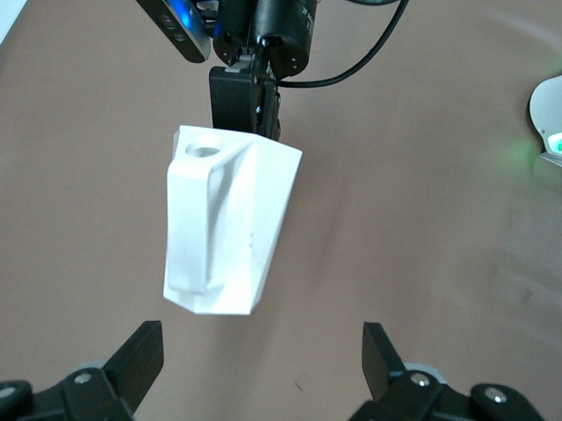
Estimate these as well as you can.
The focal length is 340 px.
Question: Along the viewing direction, how far away is the spot at (422, 355), in inches?
Answer: 23.5 in

Question: Along the viewing direction, how far away is the spot at (207, 180), in inches?
Answer: 7.8 in

Question: Along the viewing direction, how far away is the spot at (278, 195), in inches?
Answer: 9.4 in

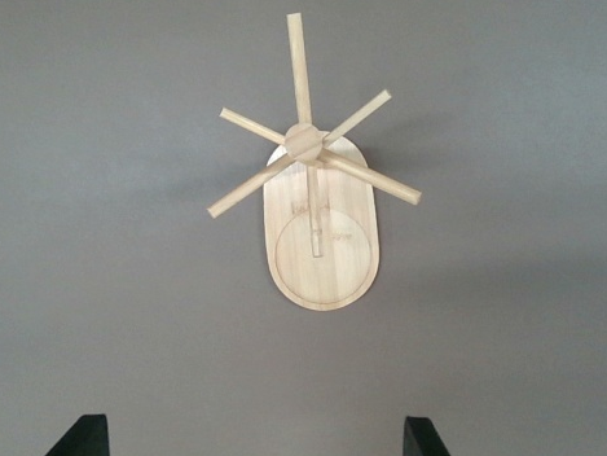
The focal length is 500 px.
Question: Along the viewing direction, how far away is the spot at (505, 312), in inches?
Answer: 24.7 in

Question: Along the viewing direction, how far away is the spot at (77, 280), in inches?
Answer: 25.5 in

Question: Along the viewing direction, how far away is the spot at (311, 394), in inches?
Answer: 25.6 in

